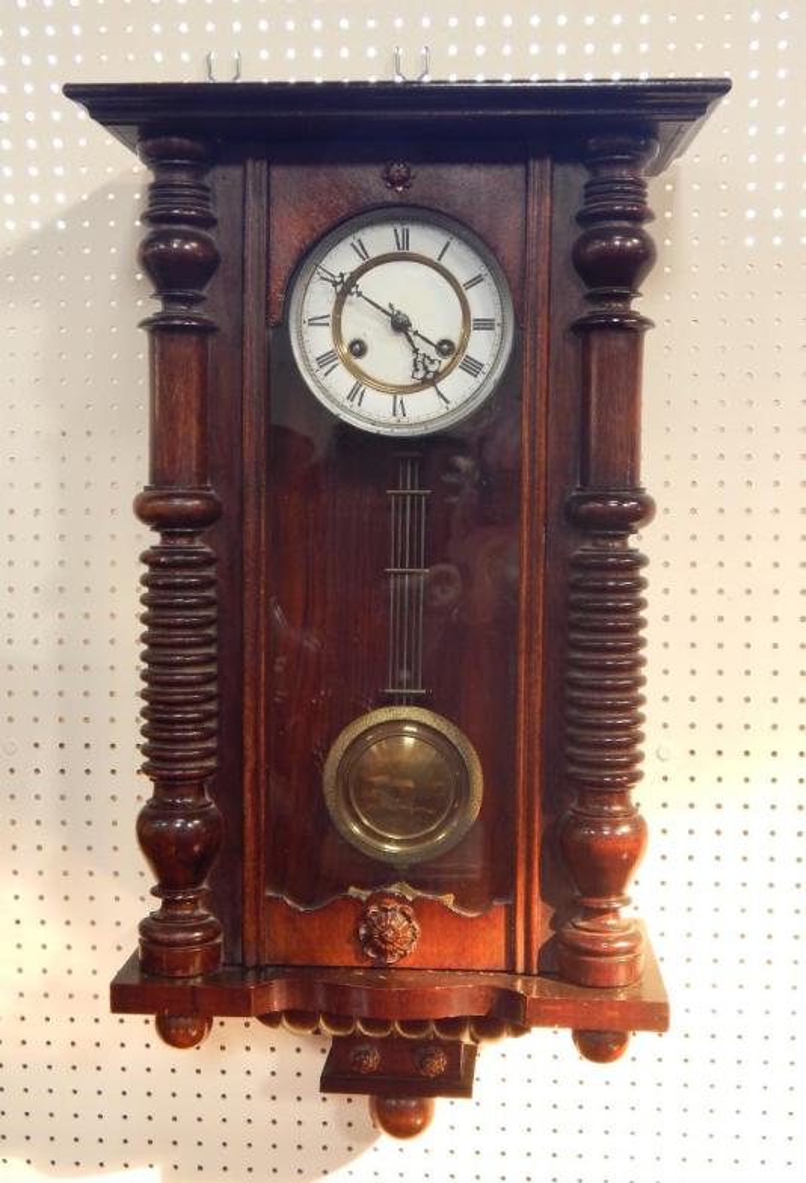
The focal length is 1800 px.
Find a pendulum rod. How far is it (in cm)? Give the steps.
Position in the image: (405, 583)
Edge pixels: (405, 703), (408, 453)
Span in pixels = √((408 - 405)² + (703 - 453)²) = 250 px
True span ≈ 17.4 cm
Depth = focal length × true span / span in pixels = 1800 × 17.4 / 250 = 125.3 cm
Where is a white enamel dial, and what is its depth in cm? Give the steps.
Position in the image: (400, 322)
Edge pixels: (373, 210), (430, 430)
Span in pixels = √((430 - 373)² + (430 - 210)²) = 227 px
True span ≈ 15.6 cm
Depth = focal length × true span / span in pixels = 1800 × 15.6 / 227 = 123.7 cm
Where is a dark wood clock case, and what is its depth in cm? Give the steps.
Position in the image: (323, 578)
Edge pixels: (391, 1129), (399, 88)
Span in pixels = √((399 - 391)² + (1129 - 88)²) = 1041 px
True span ≈ 71.8 cm
Depth = focal length × true span / span in pixels = 1800 × 71.8 / 1041 = 124.1 cm
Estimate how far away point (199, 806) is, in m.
1.251
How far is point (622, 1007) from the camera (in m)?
1.219
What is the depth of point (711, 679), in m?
1.380
